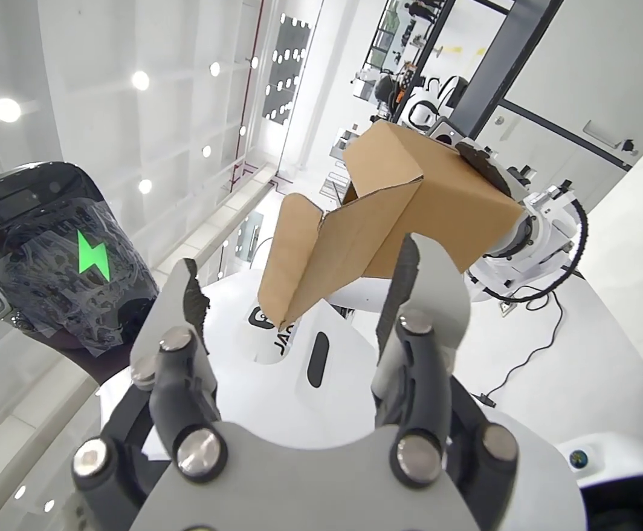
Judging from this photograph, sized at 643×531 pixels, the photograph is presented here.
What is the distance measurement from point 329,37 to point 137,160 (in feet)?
15.067

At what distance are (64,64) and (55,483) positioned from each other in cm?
563.5

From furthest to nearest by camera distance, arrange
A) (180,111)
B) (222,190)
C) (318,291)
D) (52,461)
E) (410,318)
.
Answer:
(222,190), (180,111), (52,461), (318,291), (410,318)

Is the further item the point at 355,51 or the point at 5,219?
the point at 355,51

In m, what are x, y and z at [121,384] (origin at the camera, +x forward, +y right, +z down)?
(0.298, -0.212, 0.126)

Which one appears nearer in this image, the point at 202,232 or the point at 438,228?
the point at 438,228

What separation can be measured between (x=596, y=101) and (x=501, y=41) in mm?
353

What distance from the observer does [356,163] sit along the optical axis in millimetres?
192

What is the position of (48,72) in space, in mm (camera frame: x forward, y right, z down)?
(2978, -3140, -2207)

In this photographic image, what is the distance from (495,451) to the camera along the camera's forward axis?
6.8 centimetres

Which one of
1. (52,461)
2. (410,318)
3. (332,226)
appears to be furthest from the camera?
(52,461)

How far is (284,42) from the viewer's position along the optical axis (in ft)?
19.903

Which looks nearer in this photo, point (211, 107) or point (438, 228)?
point (438, 228)

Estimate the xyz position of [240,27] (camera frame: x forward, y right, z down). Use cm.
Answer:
(540.2, -162.2, -469.1)

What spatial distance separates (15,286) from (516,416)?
1.835 meters

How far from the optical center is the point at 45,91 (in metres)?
3.078

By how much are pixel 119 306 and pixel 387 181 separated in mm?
324

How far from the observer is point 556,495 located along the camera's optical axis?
0.378m

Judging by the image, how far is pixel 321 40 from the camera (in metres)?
5.877

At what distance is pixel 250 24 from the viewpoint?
18.341ft

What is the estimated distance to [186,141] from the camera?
523.0cm

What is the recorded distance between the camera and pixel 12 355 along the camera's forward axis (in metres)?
3.572

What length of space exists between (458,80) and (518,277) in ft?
14.413
